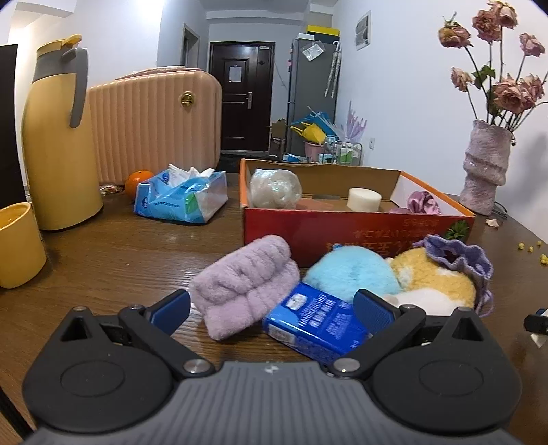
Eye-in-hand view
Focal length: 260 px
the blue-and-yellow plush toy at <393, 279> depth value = 21.7 centimetres
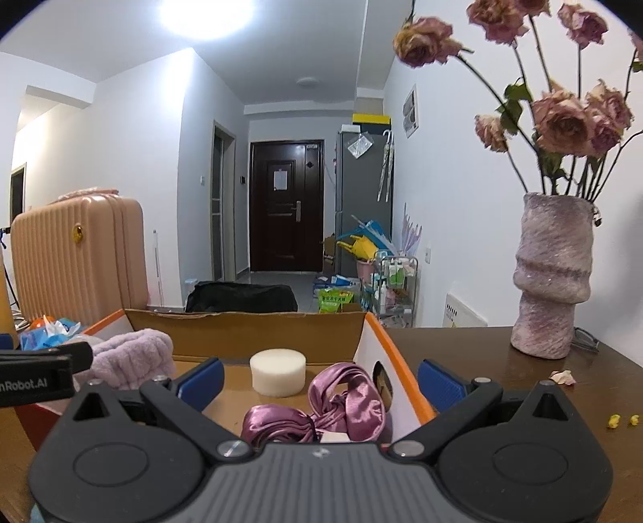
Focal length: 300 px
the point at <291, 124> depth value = 407.6 centimetres
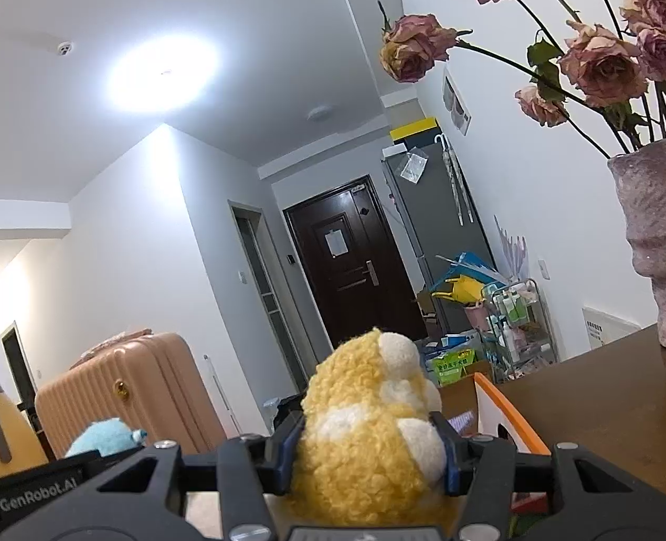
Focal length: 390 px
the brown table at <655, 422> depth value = 22.8 centimetres
